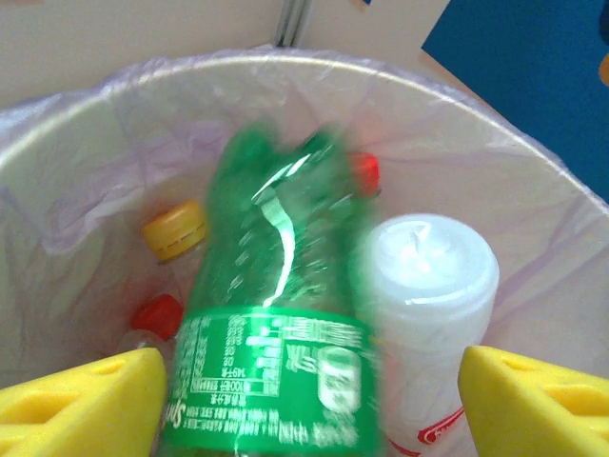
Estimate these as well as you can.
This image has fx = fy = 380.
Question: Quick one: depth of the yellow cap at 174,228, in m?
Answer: Roughly 0.169 m

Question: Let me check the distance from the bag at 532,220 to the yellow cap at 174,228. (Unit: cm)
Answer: Roughly 17.9 cm

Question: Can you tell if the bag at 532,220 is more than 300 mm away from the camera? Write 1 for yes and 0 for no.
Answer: 0

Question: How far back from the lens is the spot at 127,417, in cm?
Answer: Roughly 7.7 cm

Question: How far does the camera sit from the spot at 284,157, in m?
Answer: Roughly 0.125 m

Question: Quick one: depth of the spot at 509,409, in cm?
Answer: Roughly 7.2 cm

